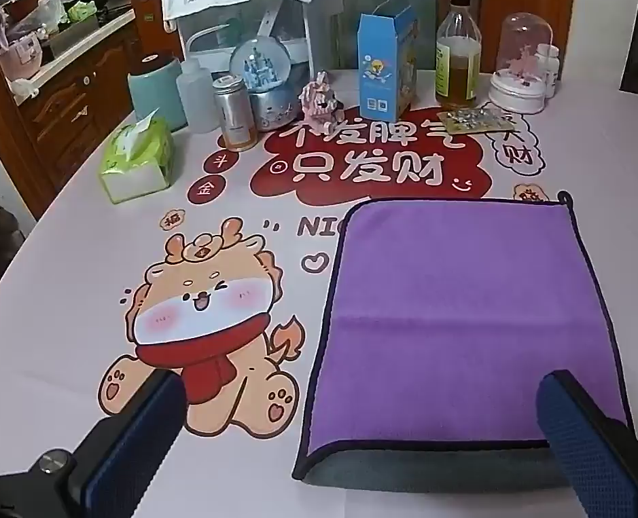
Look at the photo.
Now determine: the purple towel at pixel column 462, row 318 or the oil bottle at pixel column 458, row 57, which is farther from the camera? the oil bottle
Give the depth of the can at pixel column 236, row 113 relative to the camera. 589 millimeters
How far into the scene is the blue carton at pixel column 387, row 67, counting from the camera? 571 millimeters
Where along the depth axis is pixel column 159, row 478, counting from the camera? 313 millimeters
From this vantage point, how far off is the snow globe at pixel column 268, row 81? 621 millimeters
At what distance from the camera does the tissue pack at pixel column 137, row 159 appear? 557 millimeters
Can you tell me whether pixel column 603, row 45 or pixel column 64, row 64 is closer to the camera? pixel column 603, row 45
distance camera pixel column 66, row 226 571 millimeters
